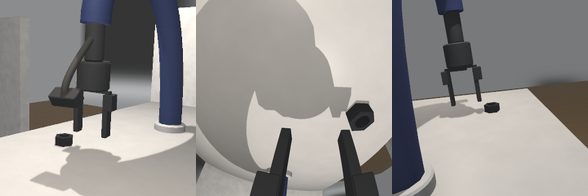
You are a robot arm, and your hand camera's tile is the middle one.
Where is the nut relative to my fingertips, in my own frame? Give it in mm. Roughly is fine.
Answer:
right 57 mm; up 21 mm; forward 16 mm
